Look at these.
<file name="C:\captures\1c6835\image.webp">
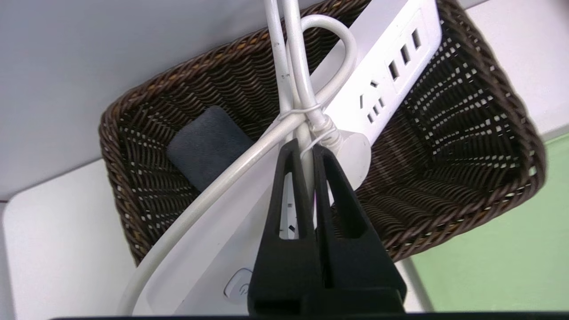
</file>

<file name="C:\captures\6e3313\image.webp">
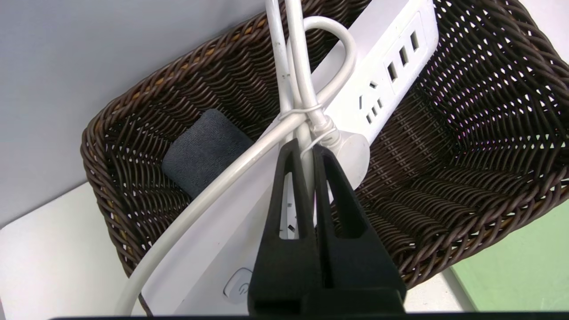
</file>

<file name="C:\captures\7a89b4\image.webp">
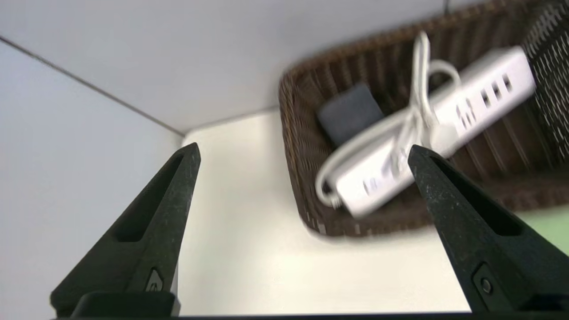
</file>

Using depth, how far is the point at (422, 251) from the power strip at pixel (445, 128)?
14.2 cm
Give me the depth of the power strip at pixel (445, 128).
28.1 cm
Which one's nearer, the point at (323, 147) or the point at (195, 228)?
the point at (323, 147)
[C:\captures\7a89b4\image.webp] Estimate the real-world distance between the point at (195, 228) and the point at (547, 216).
43.7 cm
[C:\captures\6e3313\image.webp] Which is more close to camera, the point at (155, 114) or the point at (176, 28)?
the point at (176, 28)
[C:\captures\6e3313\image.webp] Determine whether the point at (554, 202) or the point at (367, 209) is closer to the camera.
the point at (554, 202)
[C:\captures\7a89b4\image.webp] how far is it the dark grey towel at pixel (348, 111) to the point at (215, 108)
20.9 cm
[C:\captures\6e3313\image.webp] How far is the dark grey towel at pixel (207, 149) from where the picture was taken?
22.0 cm
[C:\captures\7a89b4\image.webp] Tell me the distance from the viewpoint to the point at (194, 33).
28.7 cm
